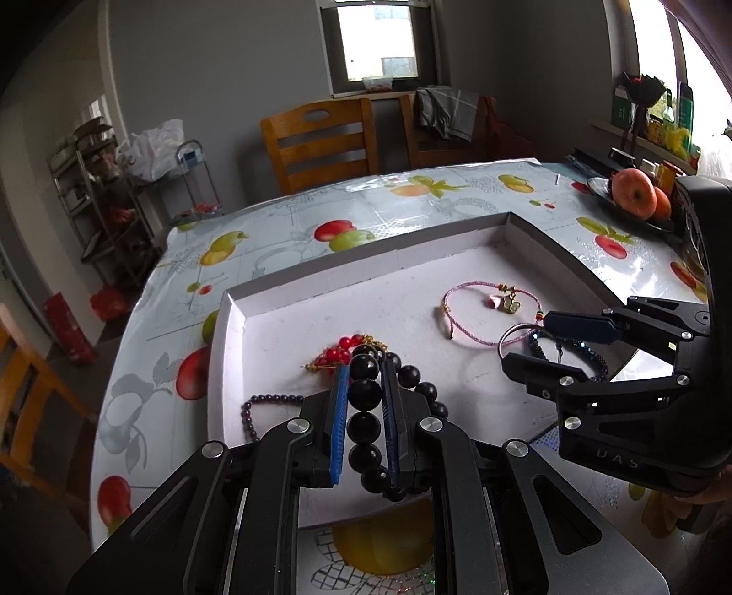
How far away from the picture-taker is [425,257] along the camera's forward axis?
0.264 m

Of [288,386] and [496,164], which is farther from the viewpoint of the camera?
[496,164]

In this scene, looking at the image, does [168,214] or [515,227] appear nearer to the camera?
[515,227]

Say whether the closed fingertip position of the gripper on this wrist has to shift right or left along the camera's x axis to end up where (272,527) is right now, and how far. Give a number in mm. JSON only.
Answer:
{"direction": "left", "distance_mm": 19}

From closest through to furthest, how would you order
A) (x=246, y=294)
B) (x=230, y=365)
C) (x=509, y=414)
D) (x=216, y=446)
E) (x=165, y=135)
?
1. (x=216, y=446)
2. (x=509, y=414)
3. (x=230, y=365)
4. (x=246, y=294)
5. (x=165, y=135)

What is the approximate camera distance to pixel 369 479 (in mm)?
106

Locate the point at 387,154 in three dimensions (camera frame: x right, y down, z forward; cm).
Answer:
(8.9, -63.4, 108.4)

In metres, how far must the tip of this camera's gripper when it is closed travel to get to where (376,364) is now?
0.009

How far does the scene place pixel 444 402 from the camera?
6.50 inches

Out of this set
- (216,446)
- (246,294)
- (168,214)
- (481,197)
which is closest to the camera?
(216,446)

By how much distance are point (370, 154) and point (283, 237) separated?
0.812m

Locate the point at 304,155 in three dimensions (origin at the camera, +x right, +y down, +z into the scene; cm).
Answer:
(-22.8, -54.0, 92.1)

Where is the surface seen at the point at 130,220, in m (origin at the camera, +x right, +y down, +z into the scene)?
(-1.917, -0.669, 1.620)

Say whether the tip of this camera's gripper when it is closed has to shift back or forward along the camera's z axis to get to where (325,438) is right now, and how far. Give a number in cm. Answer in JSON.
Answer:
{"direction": "back", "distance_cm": 5.4}

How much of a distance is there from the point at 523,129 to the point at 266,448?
1.513 metres

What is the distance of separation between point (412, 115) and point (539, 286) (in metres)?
0.973

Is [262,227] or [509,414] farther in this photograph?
[262,227]

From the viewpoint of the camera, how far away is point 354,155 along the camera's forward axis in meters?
1.034

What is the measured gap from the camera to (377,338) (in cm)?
20.9

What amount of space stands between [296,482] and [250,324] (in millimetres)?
192

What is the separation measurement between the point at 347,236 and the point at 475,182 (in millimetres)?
261

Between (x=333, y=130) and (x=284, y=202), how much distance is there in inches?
29.06

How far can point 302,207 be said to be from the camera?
1.350ft

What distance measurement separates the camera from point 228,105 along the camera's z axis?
82.3cm

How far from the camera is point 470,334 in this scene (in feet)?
0.625

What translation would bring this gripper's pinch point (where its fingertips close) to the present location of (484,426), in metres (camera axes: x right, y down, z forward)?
(0.072, 0.040, 0.018)

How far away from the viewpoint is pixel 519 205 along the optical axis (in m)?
0.357
